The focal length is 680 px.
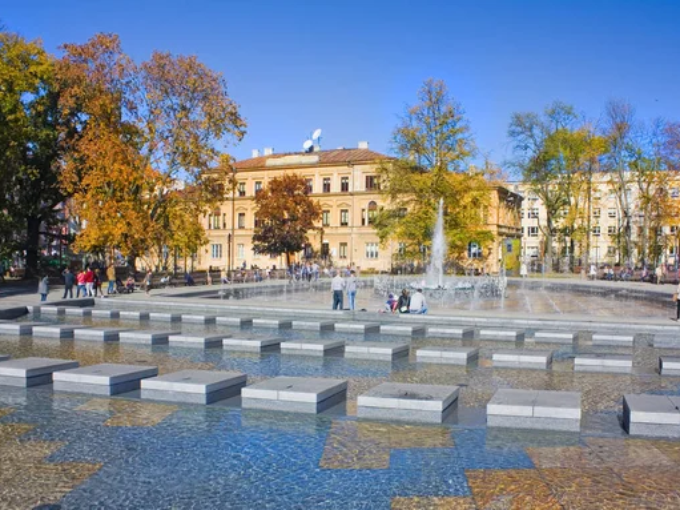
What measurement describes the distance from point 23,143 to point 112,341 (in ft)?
99.5

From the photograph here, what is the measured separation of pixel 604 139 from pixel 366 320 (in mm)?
49845

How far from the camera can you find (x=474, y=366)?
555 inches

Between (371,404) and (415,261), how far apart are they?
56408mm

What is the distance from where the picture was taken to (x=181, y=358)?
1472 cm

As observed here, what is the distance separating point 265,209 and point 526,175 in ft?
85.5

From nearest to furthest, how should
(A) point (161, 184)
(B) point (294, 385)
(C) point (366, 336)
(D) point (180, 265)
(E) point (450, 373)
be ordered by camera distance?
(B) point (294, 385)
(E) point (450, 373)
(C) point (366, 336)
(A) point (161, 184)
(D) point (180, 265)

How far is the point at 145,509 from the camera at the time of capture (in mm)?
5974

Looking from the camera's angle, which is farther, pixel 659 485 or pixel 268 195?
pixel 268 195

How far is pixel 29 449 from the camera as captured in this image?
303 inches

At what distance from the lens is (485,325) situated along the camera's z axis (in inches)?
853

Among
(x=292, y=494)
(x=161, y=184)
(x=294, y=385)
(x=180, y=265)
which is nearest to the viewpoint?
(x=292, y=494)

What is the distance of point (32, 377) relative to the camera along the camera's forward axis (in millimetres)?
11181

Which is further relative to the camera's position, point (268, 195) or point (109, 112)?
point (268, 195)

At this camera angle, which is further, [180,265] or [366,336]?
[180,265]

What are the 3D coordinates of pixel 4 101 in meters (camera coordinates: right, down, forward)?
(-19.98, -9.12, 41.07)

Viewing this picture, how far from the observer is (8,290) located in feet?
120

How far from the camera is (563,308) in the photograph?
2967 cm

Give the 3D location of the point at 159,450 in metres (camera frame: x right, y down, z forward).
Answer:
(-2.02, 2.19, 7.67)

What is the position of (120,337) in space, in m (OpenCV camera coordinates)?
(-5.59, 2.10, 17.48)

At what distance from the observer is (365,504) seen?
609cm

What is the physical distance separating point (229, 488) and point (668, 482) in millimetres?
4283

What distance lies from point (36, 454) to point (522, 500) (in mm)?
5134
